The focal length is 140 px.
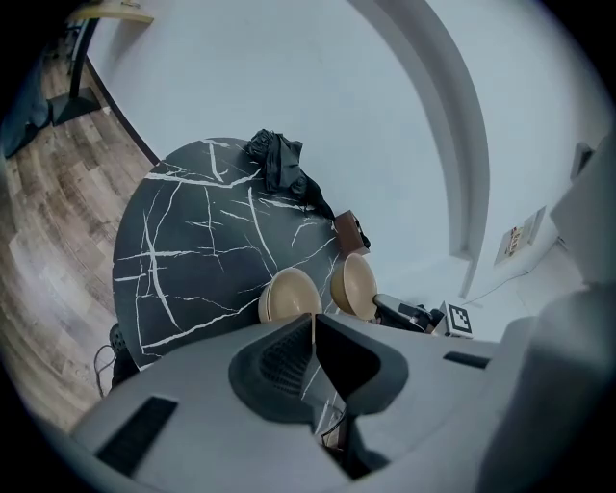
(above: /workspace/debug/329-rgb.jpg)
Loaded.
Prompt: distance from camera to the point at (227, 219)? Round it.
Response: 22 cm

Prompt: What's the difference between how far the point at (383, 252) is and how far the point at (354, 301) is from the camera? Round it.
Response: 64 cm

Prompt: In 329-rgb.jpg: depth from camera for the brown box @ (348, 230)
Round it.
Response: 65 cm

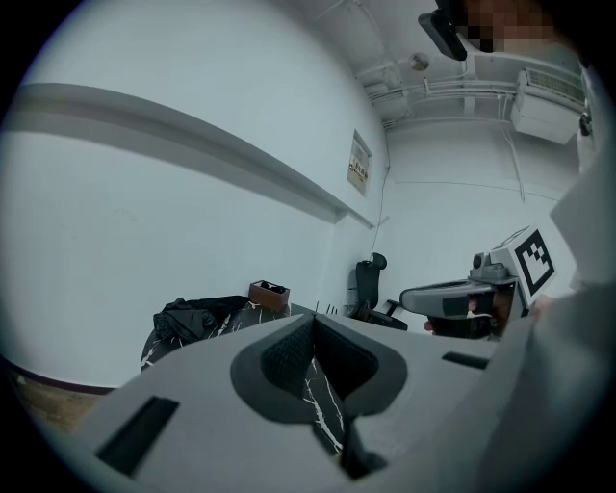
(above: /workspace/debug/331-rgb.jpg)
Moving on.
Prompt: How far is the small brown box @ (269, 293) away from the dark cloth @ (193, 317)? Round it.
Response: 40 cm

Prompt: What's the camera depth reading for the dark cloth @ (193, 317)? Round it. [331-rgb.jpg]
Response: 38 cm

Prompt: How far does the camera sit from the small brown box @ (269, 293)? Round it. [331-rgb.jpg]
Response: 73 cm

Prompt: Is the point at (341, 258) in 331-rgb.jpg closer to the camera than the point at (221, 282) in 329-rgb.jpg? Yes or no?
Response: no

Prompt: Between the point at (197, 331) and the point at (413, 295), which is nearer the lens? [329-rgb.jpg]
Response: the point at (197, 331)

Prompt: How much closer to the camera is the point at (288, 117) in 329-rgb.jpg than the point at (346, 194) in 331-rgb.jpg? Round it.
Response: 69 cm

